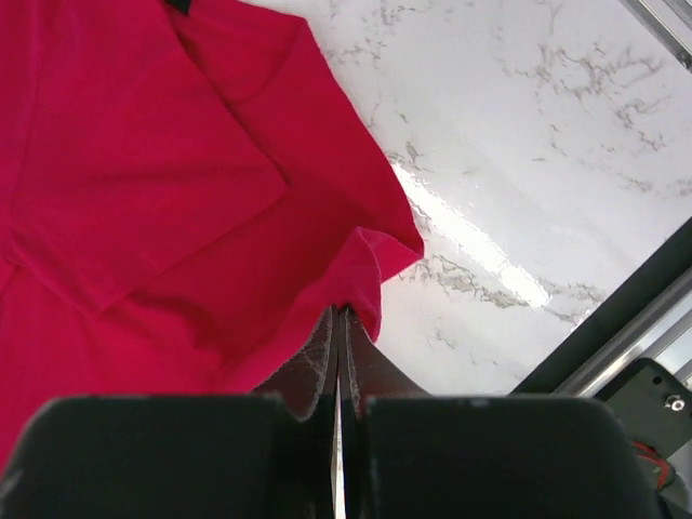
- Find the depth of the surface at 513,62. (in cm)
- 26.1 cm
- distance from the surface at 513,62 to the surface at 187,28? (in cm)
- 20.2 cm
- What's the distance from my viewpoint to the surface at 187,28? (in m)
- 0.257 m
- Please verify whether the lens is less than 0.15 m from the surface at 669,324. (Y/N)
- N
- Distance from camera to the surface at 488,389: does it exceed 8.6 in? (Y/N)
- Y
